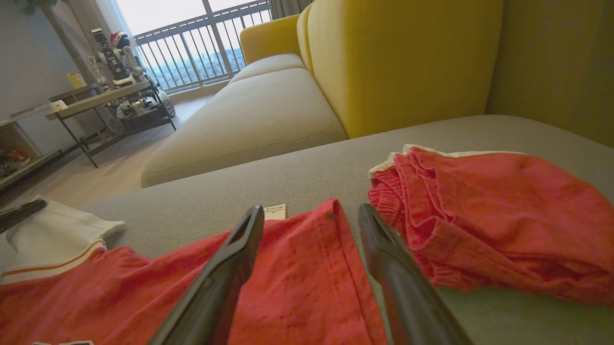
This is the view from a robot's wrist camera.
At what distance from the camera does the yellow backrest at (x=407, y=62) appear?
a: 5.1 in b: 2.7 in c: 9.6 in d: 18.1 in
d
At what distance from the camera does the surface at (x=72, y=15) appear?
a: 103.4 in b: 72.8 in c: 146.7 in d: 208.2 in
a
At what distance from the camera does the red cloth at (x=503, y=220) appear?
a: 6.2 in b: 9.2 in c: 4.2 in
a
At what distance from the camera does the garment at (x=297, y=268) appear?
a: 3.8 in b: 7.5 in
b
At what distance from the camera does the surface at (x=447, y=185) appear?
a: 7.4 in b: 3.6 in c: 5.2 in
a
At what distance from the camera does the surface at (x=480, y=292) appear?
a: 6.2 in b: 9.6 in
a
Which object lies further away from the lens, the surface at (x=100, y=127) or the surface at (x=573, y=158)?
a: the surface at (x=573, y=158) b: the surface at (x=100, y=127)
b
